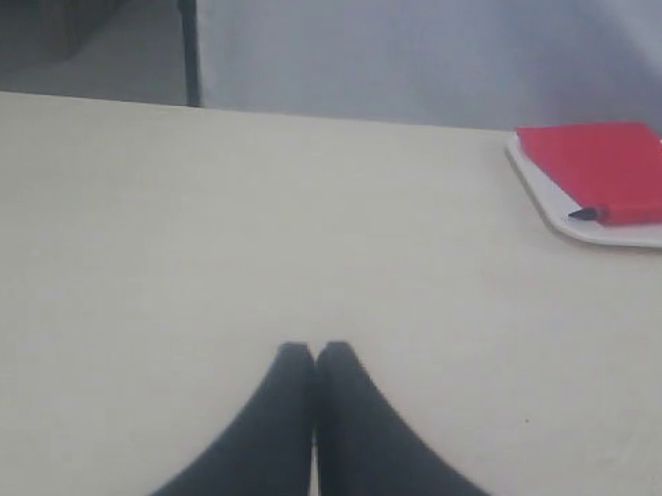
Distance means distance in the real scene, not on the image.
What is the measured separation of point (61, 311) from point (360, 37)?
461 millimetres

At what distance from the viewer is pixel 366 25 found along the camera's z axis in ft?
2.347

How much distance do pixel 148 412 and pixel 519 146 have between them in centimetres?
42.2

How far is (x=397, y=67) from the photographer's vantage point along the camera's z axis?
0.739 metres

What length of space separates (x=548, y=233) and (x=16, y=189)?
0.407 m

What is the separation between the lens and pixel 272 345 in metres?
0.388

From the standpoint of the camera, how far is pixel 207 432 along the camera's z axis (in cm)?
33.6

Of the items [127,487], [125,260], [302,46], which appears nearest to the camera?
[127,487]

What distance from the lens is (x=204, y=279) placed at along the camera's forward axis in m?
0.436

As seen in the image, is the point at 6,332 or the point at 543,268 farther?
the point at 543,268

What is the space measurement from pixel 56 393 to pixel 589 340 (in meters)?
0.306

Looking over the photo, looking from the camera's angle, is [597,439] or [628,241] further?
[628,241]

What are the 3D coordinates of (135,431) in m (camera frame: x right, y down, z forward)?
(-0.097, 0.090, 0.334)

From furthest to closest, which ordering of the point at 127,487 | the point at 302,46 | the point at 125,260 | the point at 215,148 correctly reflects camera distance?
1. the point at 302,46
2. the point at 215,148
3. the point at 125,260
4. the point at 127,487

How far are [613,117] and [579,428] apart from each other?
47.3cm

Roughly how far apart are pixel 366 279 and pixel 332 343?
69 millimetres

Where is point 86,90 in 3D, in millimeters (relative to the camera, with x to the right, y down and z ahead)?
(-835, -539, 2265)

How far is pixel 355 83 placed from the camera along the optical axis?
2.488ft

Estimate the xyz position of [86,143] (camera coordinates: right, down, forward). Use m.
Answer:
(-0.212, -0.091, 0.577)

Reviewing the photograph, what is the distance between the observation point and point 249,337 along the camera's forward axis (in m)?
0.393

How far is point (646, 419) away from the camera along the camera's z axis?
36.2cm

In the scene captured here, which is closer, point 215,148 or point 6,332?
point 6,332

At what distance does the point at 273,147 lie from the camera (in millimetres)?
594
